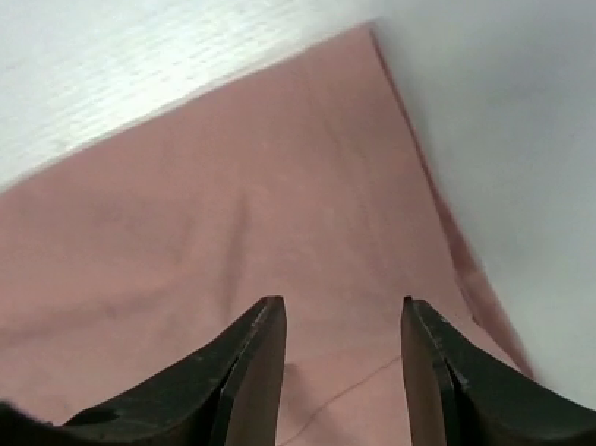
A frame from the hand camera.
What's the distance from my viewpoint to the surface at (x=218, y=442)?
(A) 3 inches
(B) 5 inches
(A)
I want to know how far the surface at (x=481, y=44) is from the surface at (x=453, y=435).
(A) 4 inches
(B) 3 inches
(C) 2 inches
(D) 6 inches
(D)
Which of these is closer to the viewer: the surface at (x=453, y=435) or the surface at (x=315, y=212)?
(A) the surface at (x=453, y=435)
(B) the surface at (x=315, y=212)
(A)
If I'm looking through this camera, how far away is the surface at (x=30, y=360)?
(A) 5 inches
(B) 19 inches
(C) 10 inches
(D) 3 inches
(C)
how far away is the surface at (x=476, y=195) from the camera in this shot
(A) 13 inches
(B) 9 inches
(B)
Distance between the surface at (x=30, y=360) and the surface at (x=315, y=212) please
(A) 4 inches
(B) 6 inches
(B)
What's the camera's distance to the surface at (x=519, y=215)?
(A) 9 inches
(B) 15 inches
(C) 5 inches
(A)
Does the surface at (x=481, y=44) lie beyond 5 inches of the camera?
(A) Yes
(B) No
(A)
